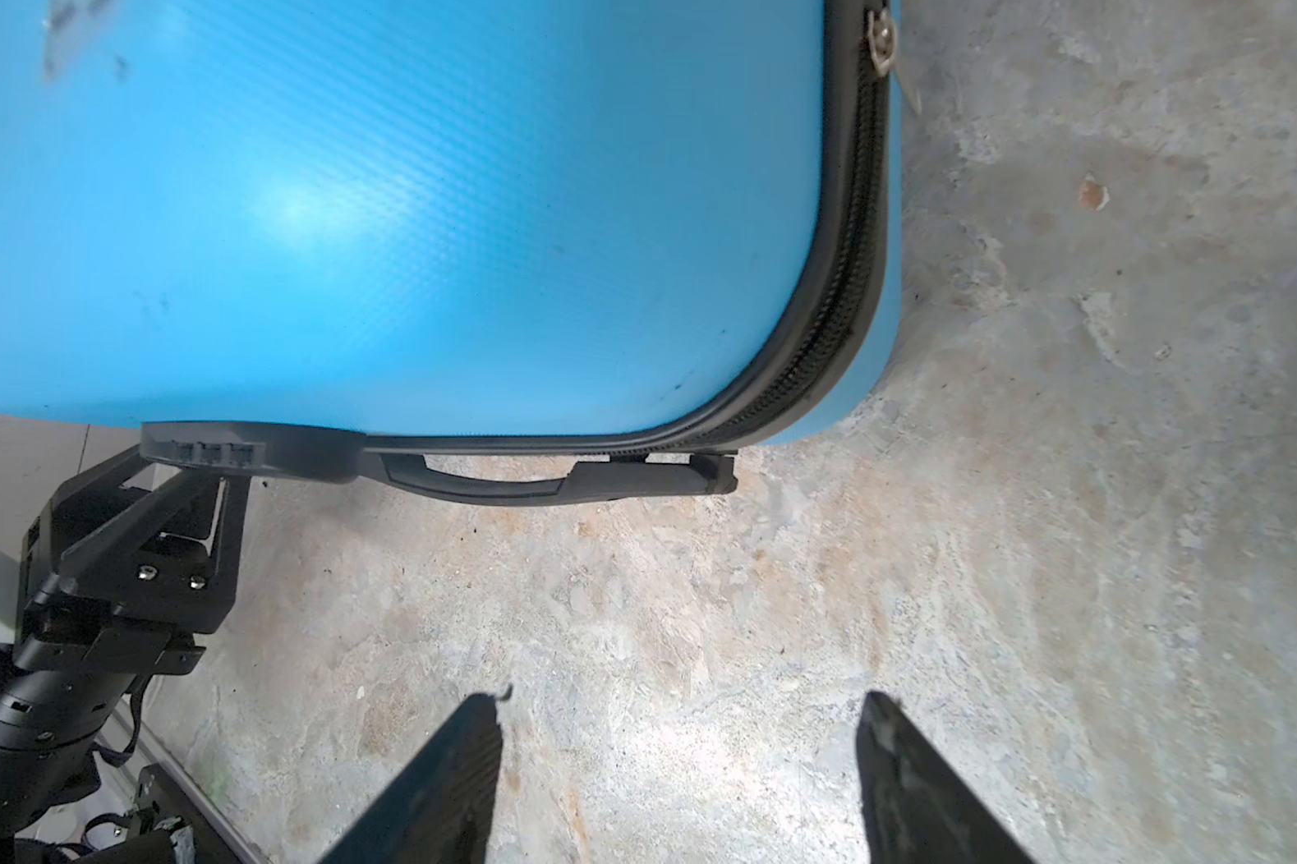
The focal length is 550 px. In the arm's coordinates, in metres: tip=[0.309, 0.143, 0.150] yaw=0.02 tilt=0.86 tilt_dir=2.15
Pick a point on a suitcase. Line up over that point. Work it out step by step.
Suitcase: pixel (376, 171)
Spot straight below the gripper: (850, 624)
Error right in the picture ≈ -0.002 m
Error up in the picture ≈ 0.066 m
Picture right, in the arm's axes = (cos(yaw), sin(yaw)) = (cos(0.02), sin(0.02)) = (1.000, 0.020)
Picture up, in the arm's axes = (-sin(yaw), cos(yaw)) = (-0.020, 1.000)
Move = error right * picture right + error up * picture up = -0.002 * (1.000, 0.020) + 0.066 * (-0.020, 1.000) = (-0.003, 0.066) m
New position = tip + move = (0.309, 0.143) + (-0.003, 0.066) = (0.306, 0.209) m
Distance to move = sqrt((-0.003)^2 + 0.066^2) = 0.066 m
Lined up already (within 0.02 m)? 0.066 >= 0.02, so no
